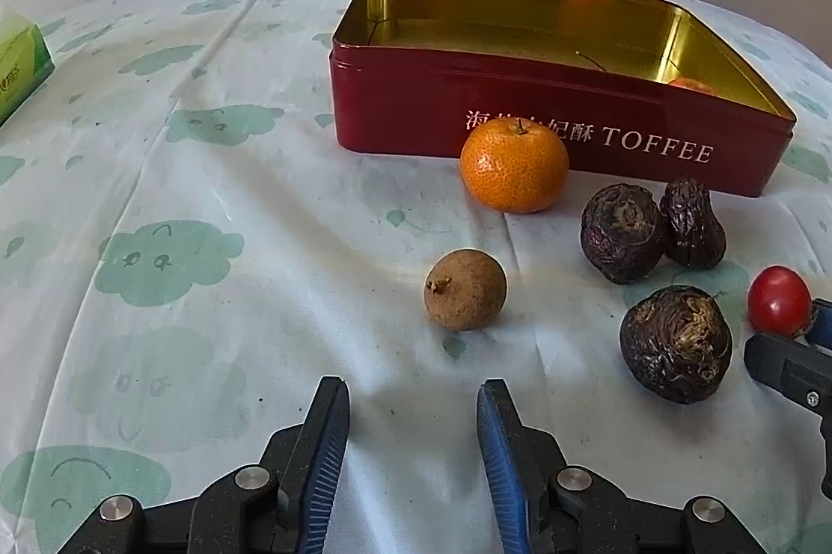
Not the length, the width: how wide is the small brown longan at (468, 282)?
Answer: A gripper closing on the small brown longan at (468, 282) needs an opening of about 2.4 centimeters.
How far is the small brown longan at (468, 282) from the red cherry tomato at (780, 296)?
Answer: The vector from the small brown longan at (468, 282) to the red cherry tomato at (780, 296) has a length of 12.1 centimeters.
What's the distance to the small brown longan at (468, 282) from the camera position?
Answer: The distance between the lens and the small brown longan at (468, 282) is 13.2 centimeters.
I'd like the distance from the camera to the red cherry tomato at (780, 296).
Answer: From the lens, the red cherry tomato at (780, 296) is about 13.0 centimeters away.
